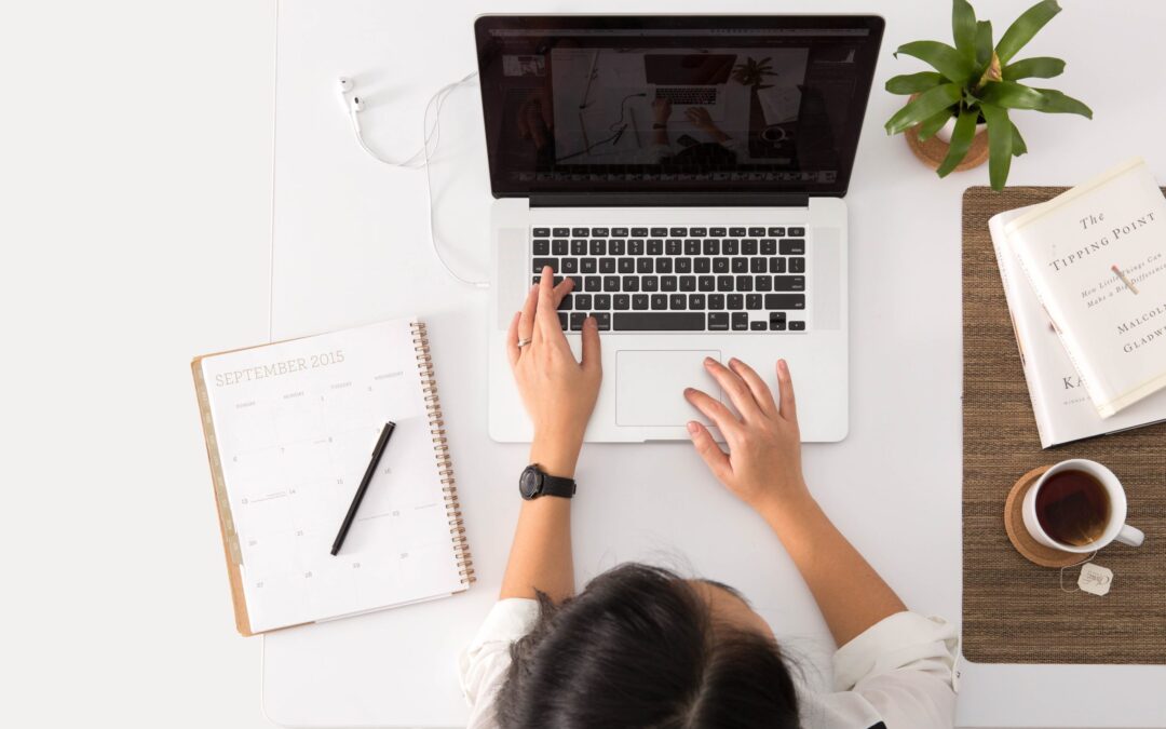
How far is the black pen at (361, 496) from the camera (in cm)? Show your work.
Edges: (392, 421), (333, 556)
Actual span across the line of sight ≈ 15.1 cm
Apparent span = √((392 − 333)² + (556 − 421)²) = 147 px
Focal length ≈ 770 px
Distance = focal length × actual span / apparent span = 770 × 15.1 / 147 = 79.1 cm
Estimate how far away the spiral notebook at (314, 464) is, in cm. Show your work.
Edges: (298, 338), (354, 615)
Actual span across the line of sight ≈ 29.1 cm
Apparent span = √((354 − 298)² + (615 − 338)²) = 283 px
Distance = focal length × actual span / apparent span = 770 × 29.1 / 283 = 79.2 cm
